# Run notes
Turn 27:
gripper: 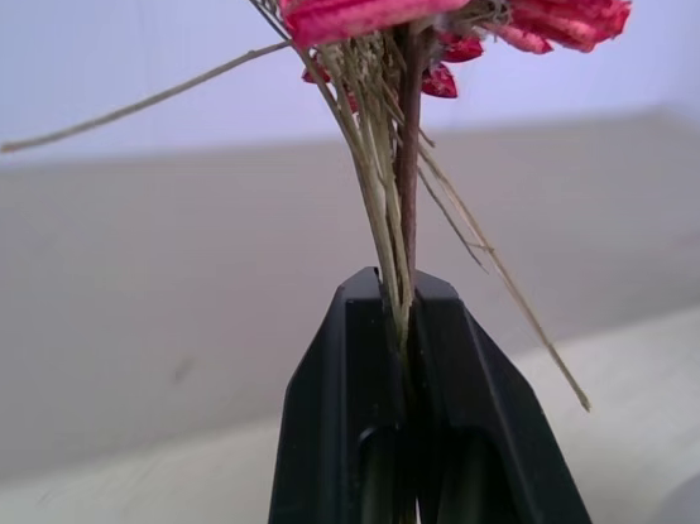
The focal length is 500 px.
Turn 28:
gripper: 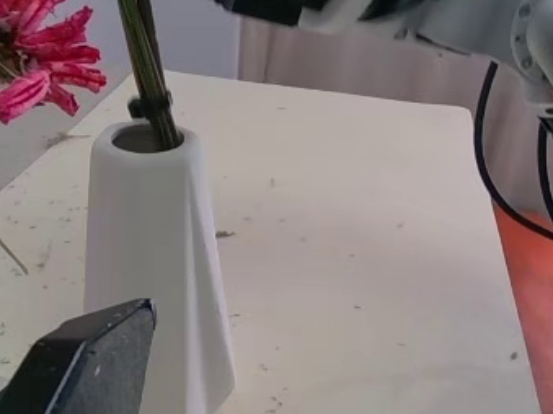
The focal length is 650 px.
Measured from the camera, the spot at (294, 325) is 39 centimeters away.
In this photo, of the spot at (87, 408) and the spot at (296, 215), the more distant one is the spot at (296, 215).
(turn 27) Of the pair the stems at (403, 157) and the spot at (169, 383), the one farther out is the spot at (169, 383).
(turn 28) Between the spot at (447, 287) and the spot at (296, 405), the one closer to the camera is the spot at (296, 405).
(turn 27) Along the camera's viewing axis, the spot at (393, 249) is 8 centimeters out.
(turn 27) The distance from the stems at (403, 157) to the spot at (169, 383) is 28 centimeters.
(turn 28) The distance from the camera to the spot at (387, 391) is 35 centimeters.
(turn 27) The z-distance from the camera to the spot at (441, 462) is 6 centimeters.
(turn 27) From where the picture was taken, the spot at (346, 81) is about 8 centimeters away.
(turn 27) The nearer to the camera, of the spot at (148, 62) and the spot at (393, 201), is the spot at (393, 201).
